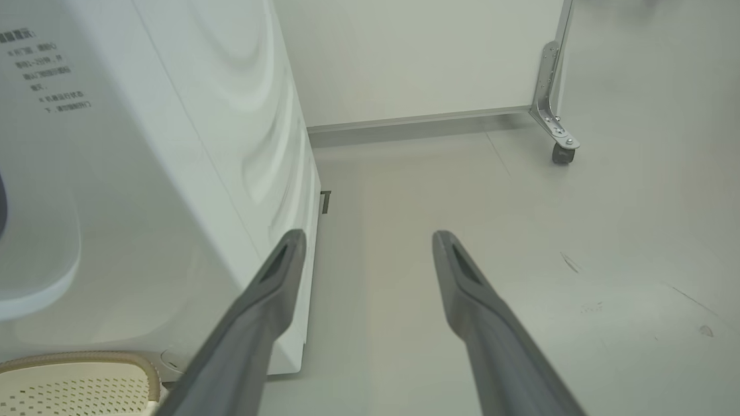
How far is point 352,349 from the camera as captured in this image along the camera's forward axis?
50.8cm

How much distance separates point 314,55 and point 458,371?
0.728m

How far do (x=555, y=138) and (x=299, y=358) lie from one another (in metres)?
0.757

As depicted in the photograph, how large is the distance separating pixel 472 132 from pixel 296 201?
0.642 meters

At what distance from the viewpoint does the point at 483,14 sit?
0.758 m

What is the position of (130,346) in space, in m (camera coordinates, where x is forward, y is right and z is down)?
(0.368, -0.296, 0.169)

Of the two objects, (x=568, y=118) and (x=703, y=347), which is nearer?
(x=703, y=347)

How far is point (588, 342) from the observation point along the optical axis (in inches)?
19.34

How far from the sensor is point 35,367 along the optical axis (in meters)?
0.361

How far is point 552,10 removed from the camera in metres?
0.763

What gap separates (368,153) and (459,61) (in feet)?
1.072

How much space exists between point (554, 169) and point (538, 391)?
873 mm

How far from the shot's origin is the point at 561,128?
0.838 meters

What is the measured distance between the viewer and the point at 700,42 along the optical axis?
4.447 ft

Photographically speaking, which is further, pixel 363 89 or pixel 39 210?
pixel 363 89

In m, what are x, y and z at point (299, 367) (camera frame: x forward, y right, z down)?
(0.448, -0.104, 0.231)

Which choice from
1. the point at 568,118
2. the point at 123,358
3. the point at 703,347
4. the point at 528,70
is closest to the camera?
the point at 123,358

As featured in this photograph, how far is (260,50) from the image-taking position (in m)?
0.463

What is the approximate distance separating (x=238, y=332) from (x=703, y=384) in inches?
25.36

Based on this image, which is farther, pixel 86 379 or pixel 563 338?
pixel 563 338

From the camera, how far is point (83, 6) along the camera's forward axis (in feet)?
0.523

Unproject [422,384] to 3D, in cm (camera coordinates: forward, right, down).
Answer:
(46.0, 7.5, 25.8)

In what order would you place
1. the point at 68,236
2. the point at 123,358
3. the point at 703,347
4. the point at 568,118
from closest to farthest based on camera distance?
1. the point at 68,236
2. the point at 123,358
3. the point at 703,347
4. the point at 568,118
